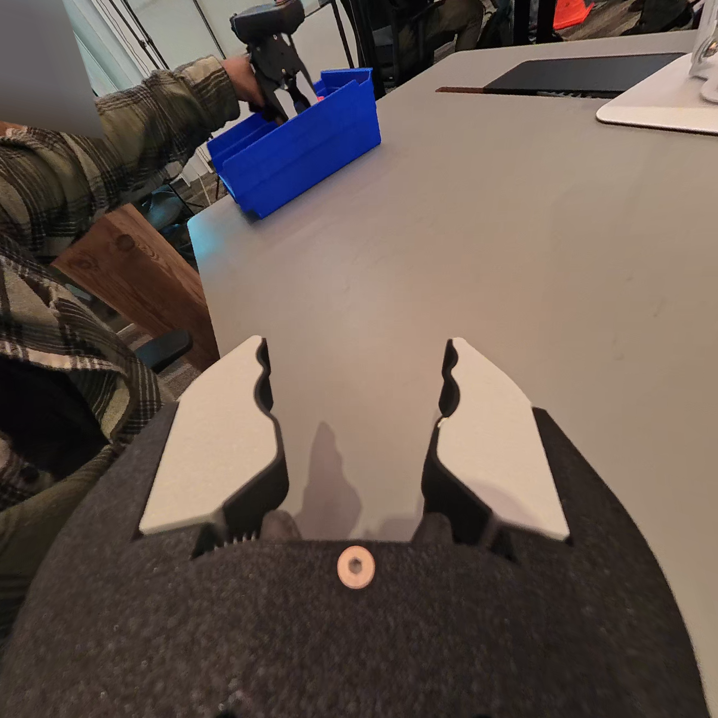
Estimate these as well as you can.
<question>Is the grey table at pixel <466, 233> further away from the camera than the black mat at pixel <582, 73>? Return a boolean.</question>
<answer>false</answer>
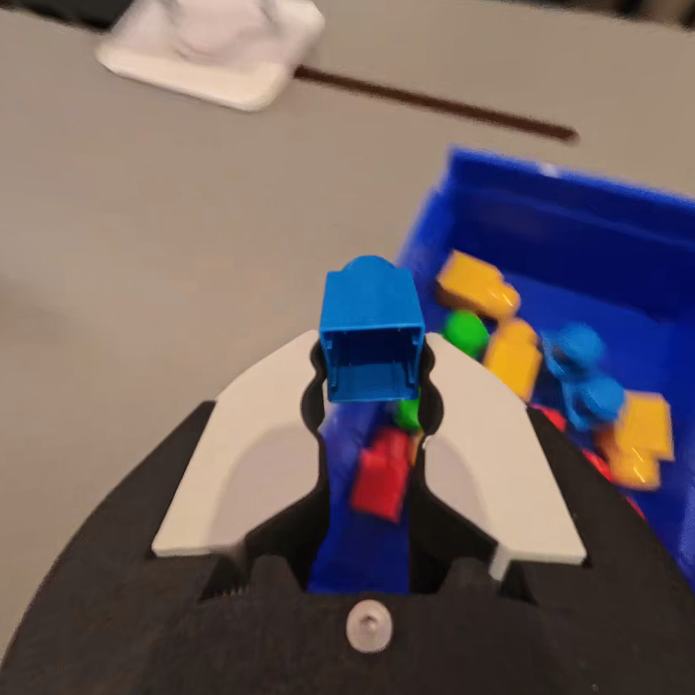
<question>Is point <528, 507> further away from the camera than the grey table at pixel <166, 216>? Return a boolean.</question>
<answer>false</answer>
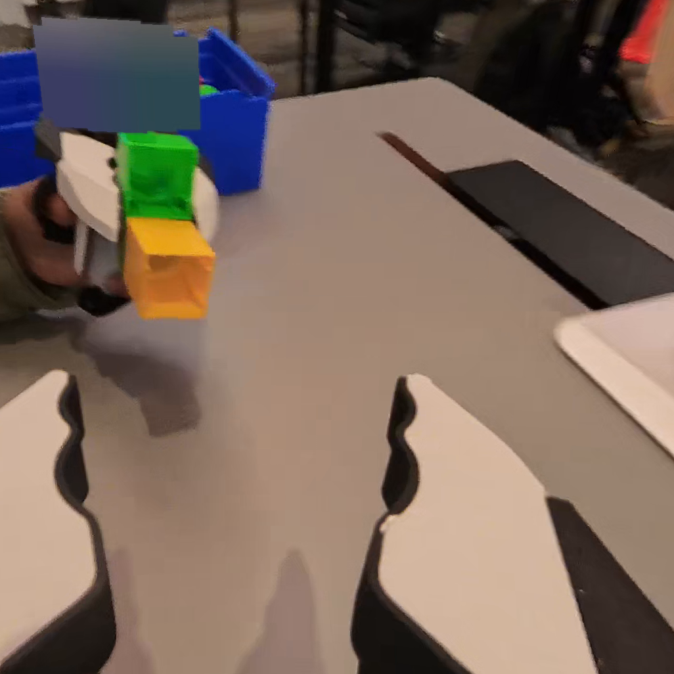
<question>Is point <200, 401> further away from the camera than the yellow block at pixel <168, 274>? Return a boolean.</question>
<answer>true</answer>
